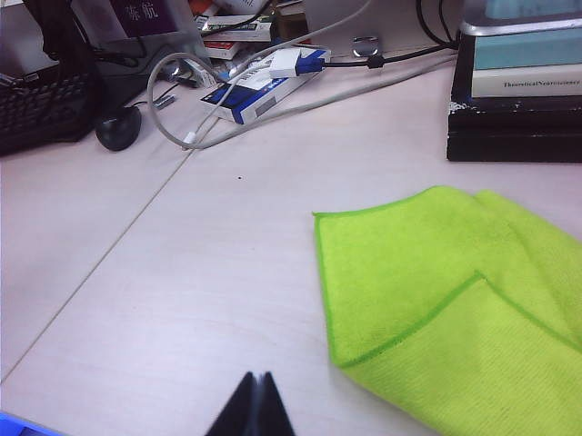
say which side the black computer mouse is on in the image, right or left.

left

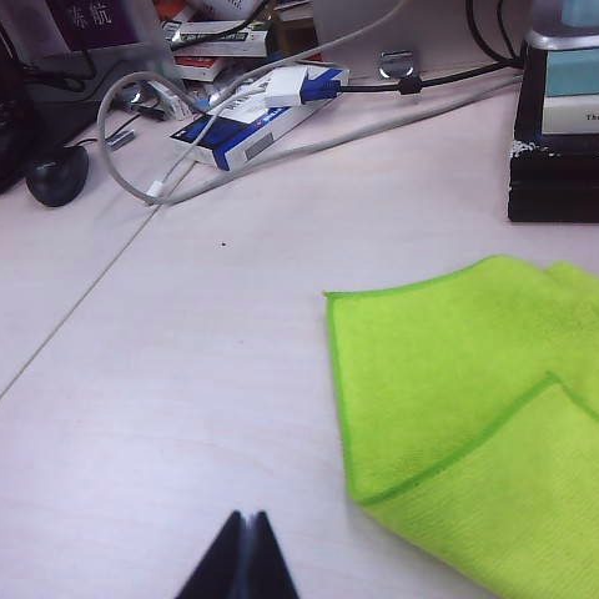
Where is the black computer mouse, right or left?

left

